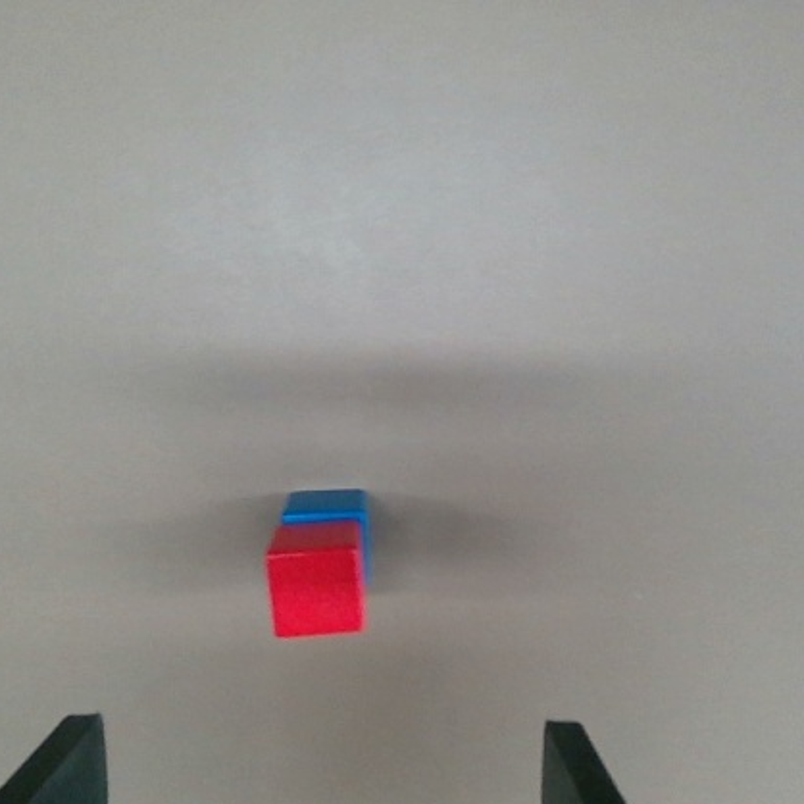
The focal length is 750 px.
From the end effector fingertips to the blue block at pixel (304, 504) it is 29.6 cm.
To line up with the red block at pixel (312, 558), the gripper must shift left.
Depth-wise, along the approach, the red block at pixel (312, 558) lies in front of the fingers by 22.3 cm.
